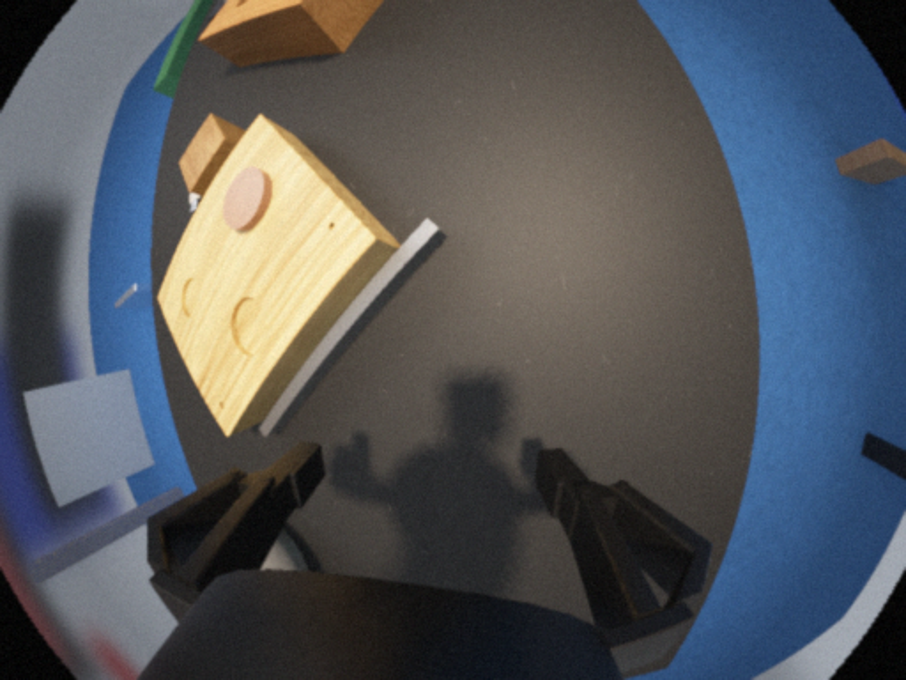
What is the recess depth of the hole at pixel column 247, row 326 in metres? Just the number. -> 0.006
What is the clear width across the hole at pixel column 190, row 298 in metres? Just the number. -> 0.034
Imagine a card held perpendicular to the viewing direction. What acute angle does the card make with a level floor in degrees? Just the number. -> 14
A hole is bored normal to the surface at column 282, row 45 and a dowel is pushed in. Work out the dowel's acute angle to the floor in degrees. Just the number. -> 0
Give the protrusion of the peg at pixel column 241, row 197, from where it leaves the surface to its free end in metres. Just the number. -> 0.009
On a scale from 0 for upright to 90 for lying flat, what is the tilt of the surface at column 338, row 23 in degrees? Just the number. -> 0
